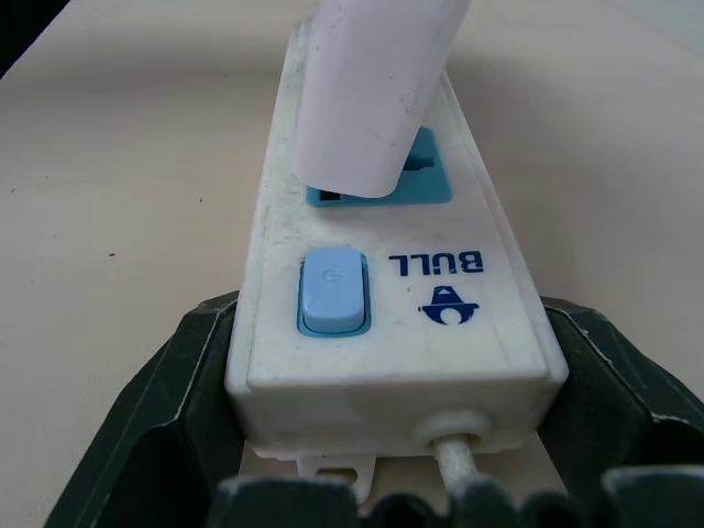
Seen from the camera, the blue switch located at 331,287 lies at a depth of 3.0 inches.
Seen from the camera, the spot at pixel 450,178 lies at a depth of 3.9 inches.
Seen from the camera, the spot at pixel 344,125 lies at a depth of 3.0 inches.
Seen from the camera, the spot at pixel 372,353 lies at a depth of 2.8 inches.
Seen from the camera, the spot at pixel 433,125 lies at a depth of 4.5 inches.
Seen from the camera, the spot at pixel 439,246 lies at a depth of 3.3 inches.
